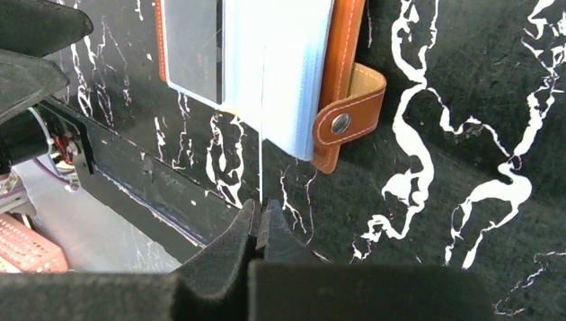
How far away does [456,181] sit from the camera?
180mm

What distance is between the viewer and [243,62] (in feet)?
0.692

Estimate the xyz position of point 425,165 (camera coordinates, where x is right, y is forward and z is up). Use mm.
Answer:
(68, 186, -3)

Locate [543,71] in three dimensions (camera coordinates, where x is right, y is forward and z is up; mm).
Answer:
(95, 141, 32)

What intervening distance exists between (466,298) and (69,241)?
2.621 ft

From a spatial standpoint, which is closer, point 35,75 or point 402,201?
point 35,75

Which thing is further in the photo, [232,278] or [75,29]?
[75,29]

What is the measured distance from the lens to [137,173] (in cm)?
40.2

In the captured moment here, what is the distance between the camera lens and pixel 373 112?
0.588 feet

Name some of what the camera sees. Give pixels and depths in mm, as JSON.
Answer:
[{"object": "snap stud", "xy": [340, 123], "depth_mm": 168}]

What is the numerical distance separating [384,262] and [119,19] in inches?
10.42

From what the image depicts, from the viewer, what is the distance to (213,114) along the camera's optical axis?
0.276m

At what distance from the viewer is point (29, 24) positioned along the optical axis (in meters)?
0.229

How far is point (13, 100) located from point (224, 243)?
146 mm

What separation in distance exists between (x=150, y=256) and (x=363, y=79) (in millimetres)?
385

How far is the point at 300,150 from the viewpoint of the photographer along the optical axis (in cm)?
20.1

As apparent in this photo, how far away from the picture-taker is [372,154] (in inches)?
8.02

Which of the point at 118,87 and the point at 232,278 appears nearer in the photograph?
the point at 232,278
